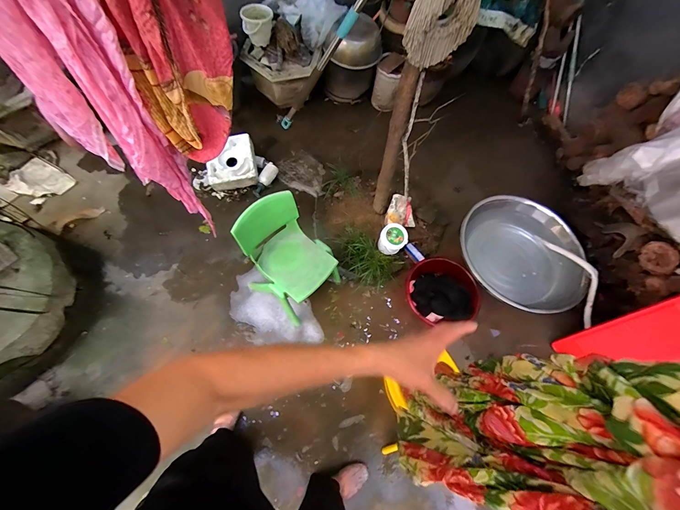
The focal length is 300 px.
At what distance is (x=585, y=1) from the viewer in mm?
1632

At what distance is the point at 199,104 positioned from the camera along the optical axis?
2.547 feet

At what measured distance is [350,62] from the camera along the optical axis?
5.816 ft

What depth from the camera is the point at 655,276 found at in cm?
123.8

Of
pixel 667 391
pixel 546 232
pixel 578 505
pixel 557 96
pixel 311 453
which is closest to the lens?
pixel 667 391

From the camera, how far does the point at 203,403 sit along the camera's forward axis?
291mm

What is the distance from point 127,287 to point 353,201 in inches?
46.12

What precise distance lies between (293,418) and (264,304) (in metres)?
0.489

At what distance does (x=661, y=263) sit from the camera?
121.9cm

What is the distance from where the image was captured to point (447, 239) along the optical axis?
1711mm

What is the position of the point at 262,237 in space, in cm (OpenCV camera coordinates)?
(-30.6, -6.8, 118.9)

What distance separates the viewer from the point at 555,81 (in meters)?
1.843

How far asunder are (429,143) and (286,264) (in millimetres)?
1640

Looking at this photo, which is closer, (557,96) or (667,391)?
(667,391)

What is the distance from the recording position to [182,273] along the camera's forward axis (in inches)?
56.34

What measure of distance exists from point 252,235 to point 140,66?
591mm

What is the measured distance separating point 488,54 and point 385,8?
719mm

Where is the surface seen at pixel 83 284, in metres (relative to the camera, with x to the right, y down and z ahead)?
(-1.036, 0.121, 1.209)

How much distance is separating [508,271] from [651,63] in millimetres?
1266

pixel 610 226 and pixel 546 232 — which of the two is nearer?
pixel 610 226

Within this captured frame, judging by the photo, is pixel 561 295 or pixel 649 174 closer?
pixel 649 174

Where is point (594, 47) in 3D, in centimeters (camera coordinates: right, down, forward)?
(142.9, -116.2, 167.9)

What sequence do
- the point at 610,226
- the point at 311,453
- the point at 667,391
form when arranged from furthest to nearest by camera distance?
the point at 610,226
the point at 311,453
the point at 667,391
